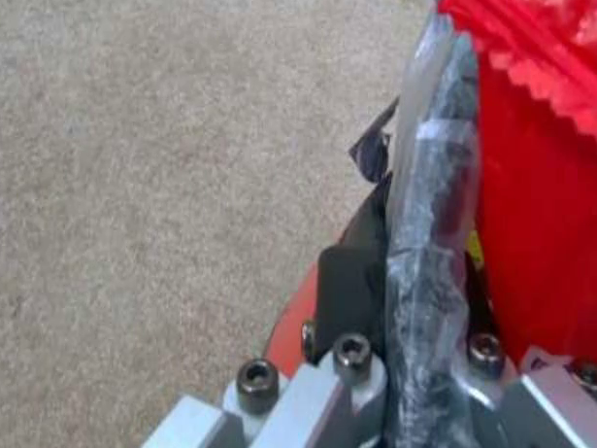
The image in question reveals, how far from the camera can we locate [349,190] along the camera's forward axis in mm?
485

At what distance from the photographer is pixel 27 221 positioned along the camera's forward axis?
0.404 m

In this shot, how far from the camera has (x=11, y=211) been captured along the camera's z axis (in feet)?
1.329

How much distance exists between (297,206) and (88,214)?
180 mm

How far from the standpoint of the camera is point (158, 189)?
17.20 inches

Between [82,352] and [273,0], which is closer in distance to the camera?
[82,352]

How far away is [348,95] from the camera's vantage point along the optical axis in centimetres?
53.0

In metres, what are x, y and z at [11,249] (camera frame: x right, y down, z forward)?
(-0.224, 0.015, 0.394)

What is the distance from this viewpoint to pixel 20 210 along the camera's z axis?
407 mm

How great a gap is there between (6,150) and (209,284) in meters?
0.190

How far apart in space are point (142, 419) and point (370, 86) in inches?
13.87

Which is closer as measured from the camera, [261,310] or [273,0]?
[261,310]

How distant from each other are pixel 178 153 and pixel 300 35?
18.5 centimetres

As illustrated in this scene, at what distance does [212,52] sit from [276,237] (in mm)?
172

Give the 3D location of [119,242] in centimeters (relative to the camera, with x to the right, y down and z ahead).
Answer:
(-14.7, 1.1, 41.2)

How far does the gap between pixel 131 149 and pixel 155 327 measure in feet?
0.429

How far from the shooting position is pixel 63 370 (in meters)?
0.367

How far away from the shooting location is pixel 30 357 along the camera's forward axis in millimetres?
367

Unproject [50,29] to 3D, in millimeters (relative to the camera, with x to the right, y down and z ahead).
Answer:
(-234, -139, 479)

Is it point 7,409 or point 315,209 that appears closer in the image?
point 7,409

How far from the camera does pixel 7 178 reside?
1.359 ft
